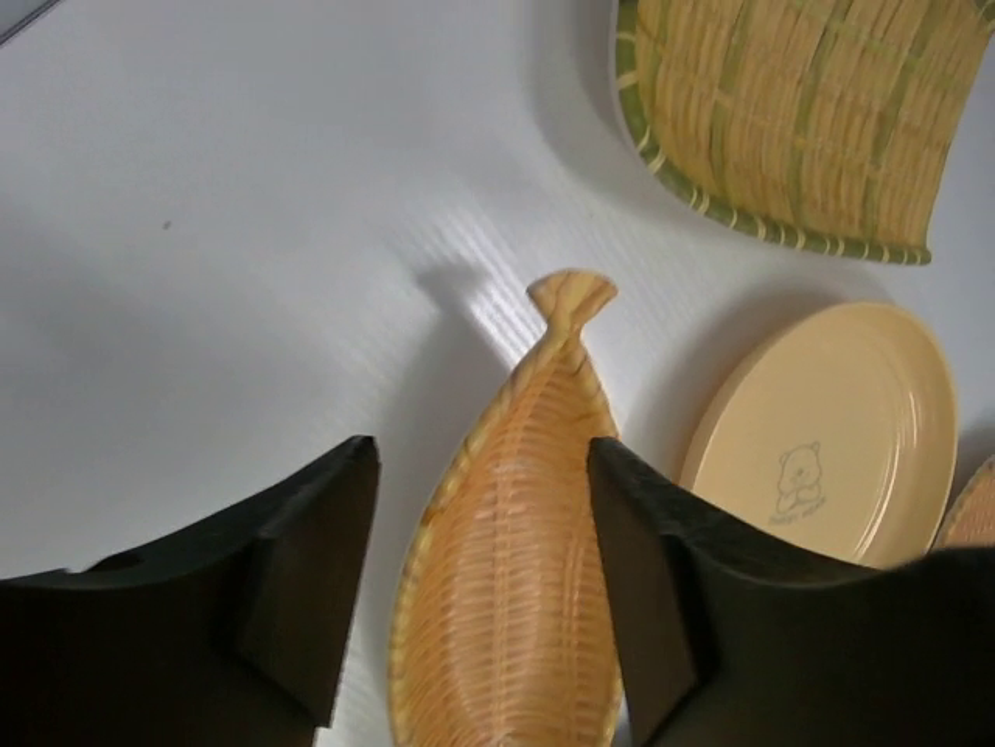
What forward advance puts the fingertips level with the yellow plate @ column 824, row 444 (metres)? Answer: ~0.099m
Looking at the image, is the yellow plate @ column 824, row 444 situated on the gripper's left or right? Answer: Right
